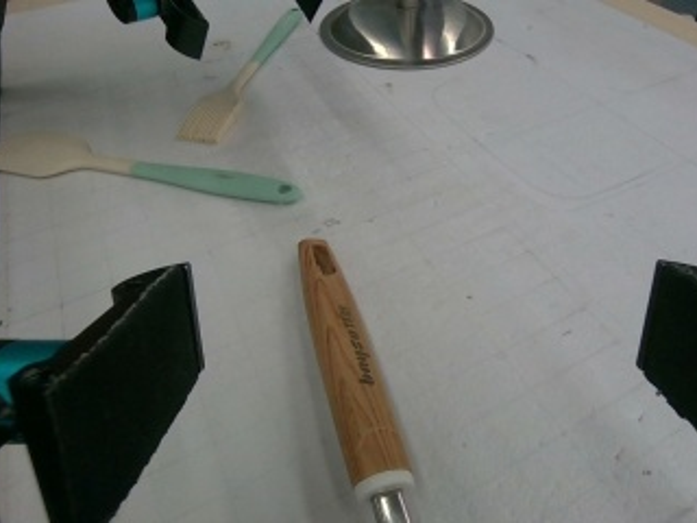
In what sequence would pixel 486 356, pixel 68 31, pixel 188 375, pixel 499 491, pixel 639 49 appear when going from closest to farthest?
1. pixel 188 375
2. pixel 499 491
3. pixel 486 356
4. pixel 639 49
5. pixel 68 31

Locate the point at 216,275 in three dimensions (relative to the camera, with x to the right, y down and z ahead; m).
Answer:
(-0.064, 0.007, 0.234)

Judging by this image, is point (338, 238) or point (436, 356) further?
point (338, 238)

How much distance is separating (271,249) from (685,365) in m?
0.195

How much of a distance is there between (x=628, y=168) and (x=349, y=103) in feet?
0.602

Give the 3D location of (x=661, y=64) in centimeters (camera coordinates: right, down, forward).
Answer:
(24.0, -15.1, 35.0)

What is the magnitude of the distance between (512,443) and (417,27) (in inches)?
13.16

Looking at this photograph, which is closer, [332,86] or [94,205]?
[94,205]

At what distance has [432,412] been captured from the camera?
18.2 centimetres

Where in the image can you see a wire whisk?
[353, 365]

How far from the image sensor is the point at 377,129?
309mm

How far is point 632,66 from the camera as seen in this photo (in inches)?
13.74

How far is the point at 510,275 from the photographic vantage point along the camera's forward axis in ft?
0.735

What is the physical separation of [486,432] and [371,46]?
309 mm

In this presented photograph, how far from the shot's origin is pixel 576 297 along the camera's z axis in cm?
21.4

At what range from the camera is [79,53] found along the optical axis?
0.400m

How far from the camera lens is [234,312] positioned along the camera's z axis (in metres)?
0.219

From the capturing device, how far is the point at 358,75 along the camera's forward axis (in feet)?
1.168
